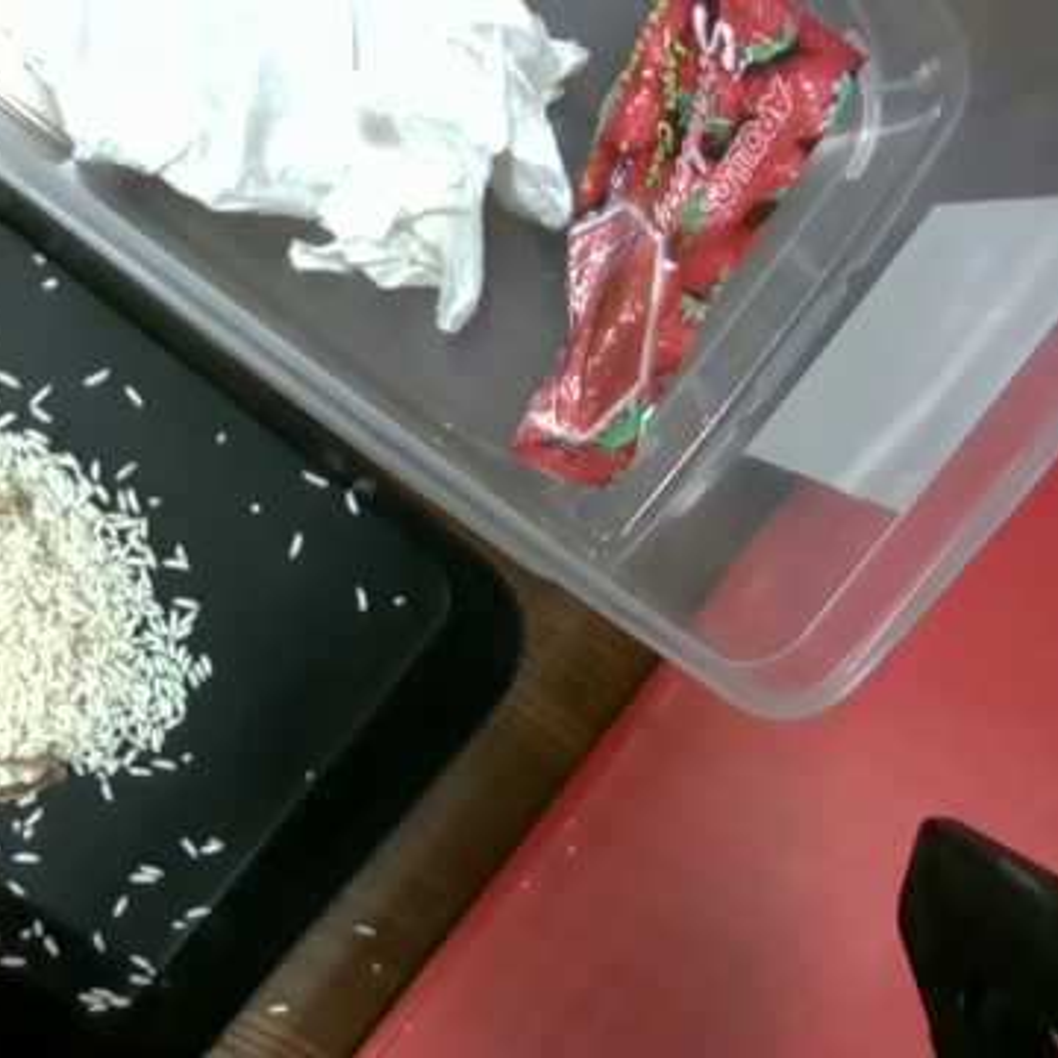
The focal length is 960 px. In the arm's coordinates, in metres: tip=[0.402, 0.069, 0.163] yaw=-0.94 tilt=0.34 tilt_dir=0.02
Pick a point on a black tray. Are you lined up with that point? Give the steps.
Black tray: pixel (301, 589)
Going straight down, the gripper lands at: (312, 537)
Error right in the image ~ -0.003 m
Error up in the image ~ -0.015 m
Image right, in the arm's axes = (cos(yaw), sin(yaw)) = (cos(-0.94), sin(-0.94)) = (0.590, -0.808)
Image up, in the arm's axes = (-sin(yaw), cos(yaw)) = (0.808, 0.590)
Move = error right * image right + error up * image up = -0.003 * (0.590, -0.808) + (-0.015) * (0.808, 0.590) = (-0.014, -0.006) m
Goal = tip + move = (0.402, 0.069) + (-0.014, -0.006) = (0.388, 0.063) m
Distance to move = sqrt((-0.014)**2 + (-0.006)**2) = 0.015 m
Lined up (within 0.02 m)? 0.015 < 0.02, so yes
